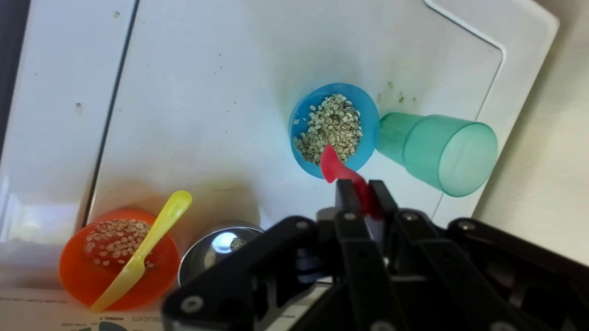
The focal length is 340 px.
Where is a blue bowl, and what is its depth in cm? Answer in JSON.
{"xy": [371, 133], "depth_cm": 44.9}
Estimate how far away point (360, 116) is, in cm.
44.5
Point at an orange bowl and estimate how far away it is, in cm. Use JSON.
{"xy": [74, 271], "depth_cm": 36.7}
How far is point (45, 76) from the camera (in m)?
0.337
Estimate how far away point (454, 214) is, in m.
0.600
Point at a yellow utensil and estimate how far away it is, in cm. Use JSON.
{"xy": [138, 257], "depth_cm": 36.4}
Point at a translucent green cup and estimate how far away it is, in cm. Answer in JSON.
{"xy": [427, 142], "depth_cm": 37.6}
